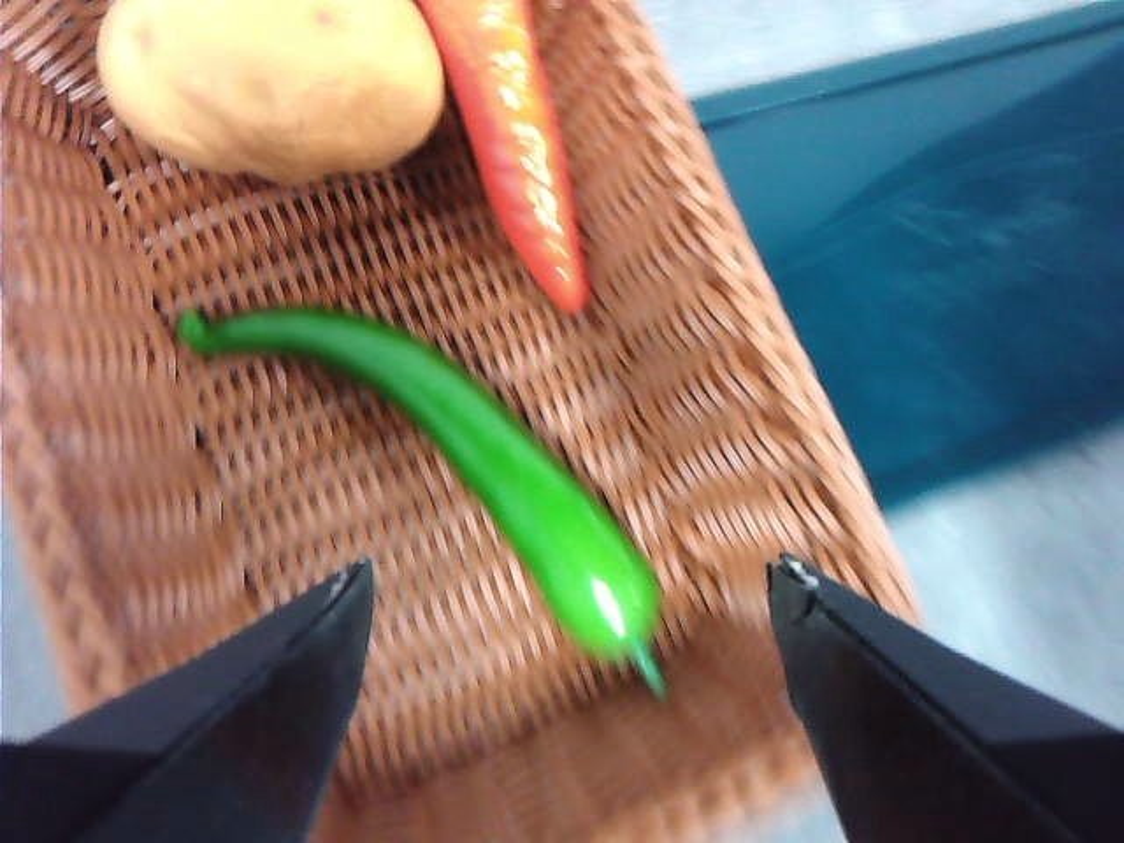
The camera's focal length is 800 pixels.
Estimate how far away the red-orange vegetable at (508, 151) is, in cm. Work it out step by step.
Actual span ≈ 2.7 cm
Endpoints: (477, 163), (559, 133)
Apparent span = √((559 - 477)² + (163 - 133)²) = 87 px
Depth = focal length · actual span / apparent span = 800 · 2.7 / 87 = 24.8 cm
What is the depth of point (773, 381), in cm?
22.3
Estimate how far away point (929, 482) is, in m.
0.288
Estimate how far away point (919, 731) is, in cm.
8.8
